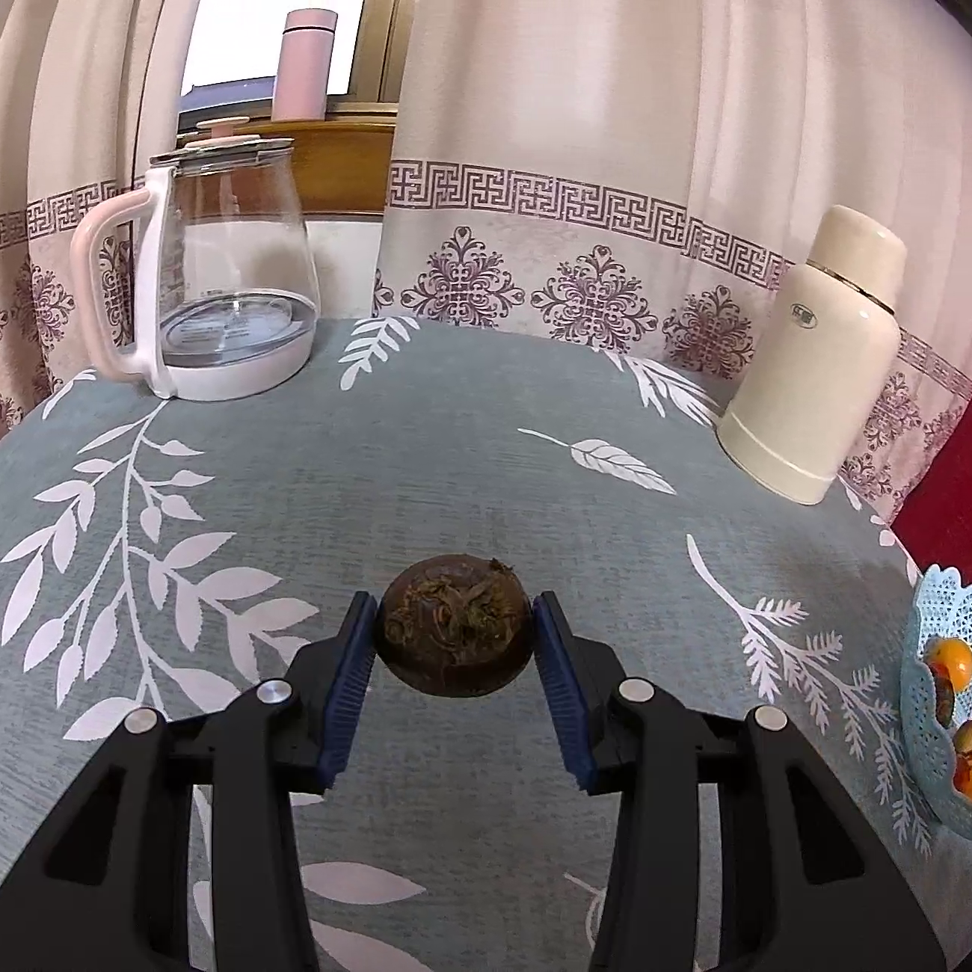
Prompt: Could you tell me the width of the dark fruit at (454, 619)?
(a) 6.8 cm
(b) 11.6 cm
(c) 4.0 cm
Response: c

